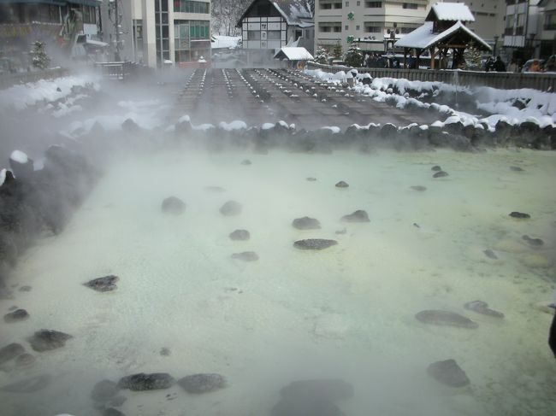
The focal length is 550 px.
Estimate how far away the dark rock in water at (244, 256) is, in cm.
529.7
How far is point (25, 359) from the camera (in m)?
3.55
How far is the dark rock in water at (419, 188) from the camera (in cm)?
783.2
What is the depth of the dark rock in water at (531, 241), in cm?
564.8
